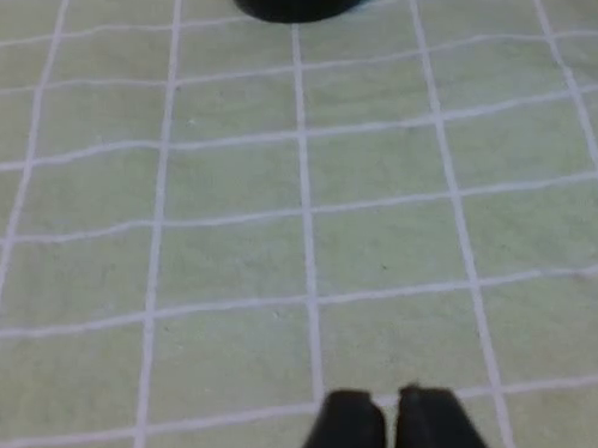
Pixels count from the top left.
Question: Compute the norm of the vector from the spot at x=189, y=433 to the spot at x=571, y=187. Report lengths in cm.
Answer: 14

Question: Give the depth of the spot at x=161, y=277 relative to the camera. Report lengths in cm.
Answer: 32

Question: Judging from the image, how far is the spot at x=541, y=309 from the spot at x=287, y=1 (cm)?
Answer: 17

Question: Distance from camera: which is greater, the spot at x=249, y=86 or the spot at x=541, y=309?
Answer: spot at x=249, y=86

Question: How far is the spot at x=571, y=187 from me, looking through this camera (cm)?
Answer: 33

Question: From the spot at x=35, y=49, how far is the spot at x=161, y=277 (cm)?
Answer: 14

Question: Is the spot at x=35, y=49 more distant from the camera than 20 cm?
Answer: Yes.

